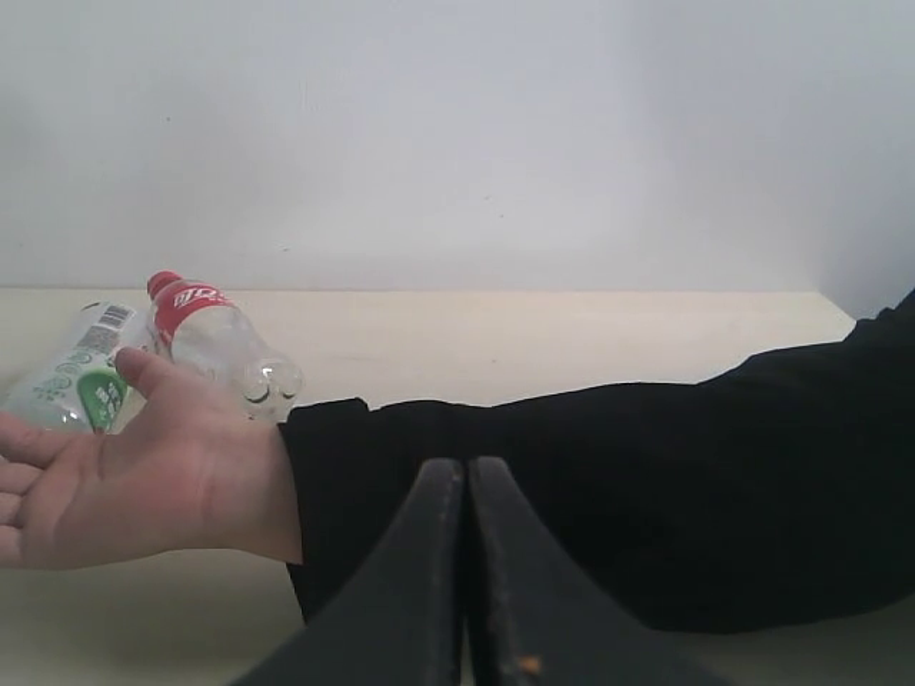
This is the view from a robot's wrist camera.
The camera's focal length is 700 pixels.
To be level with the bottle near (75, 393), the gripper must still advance 10.9 in.
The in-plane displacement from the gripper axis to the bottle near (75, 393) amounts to 8.7 in to the left and 4.5 in down.
